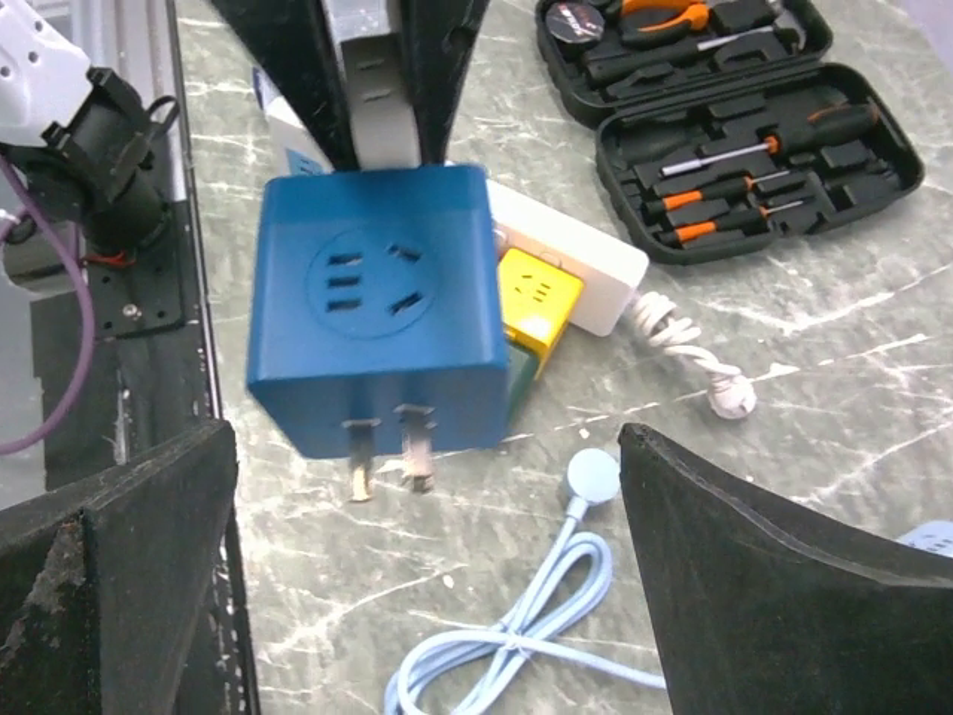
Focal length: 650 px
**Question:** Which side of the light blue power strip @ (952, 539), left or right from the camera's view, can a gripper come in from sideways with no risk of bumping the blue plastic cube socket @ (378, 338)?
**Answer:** right

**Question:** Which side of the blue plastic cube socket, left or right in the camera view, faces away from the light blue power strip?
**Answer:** left

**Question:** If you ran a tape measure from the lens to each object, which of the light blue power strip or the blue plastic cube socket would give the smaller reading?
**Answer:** the blue plastic cube socket

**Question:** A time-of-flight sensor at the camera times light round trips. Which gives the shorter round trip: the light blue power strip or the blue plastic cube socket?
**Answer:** the blue plastic cube socket

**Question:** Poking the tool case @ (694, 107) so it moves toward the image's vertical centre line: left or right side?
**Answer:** right

